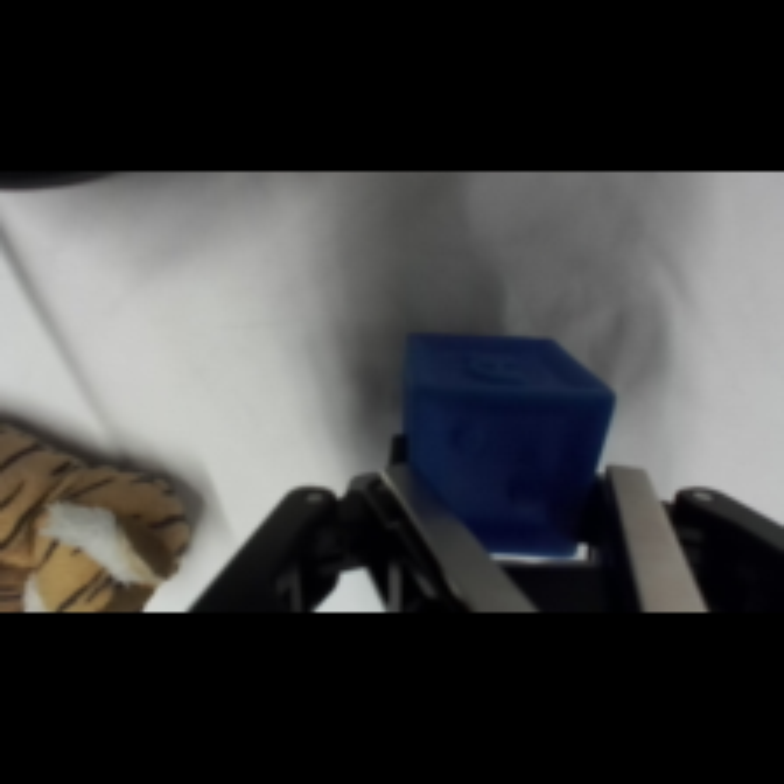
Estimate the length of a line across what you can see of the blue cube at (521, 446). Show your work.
True span ≈ 5.2 cm
Edge pixels: (411, 446), (603, 446)
Apparent span = 603 - 411 = 192 px
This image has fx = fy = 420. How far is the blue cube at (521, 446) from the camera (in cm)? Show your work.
Depth = focal length · true span / apparent span = 420 · 5.2 / 192 = 11.4 cm
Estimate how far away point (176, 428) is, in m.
0.181
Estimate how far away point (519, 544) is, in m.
0.124
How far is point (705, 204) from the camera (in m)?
0.151
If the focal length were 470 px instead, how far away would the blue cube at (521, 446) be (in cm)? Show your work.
Depth = focal length · true span / apparent span = 470 · 5.2 / 192 = 12.7 cm
